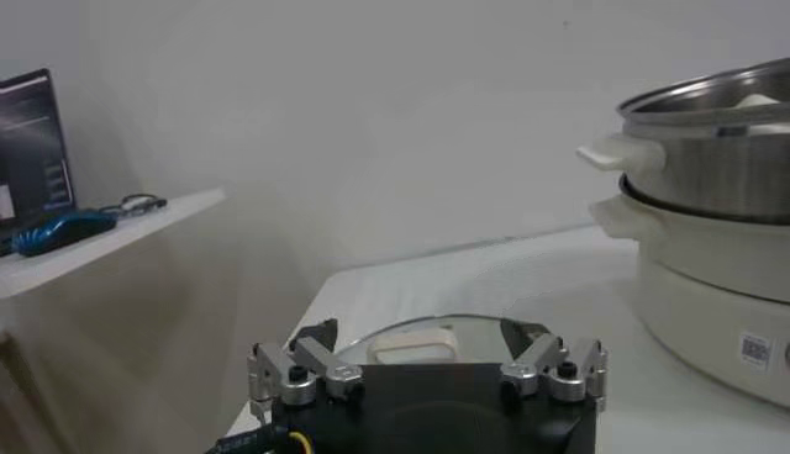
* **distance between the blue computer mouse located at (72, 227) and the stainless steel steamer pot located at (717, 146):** 23.0 inches
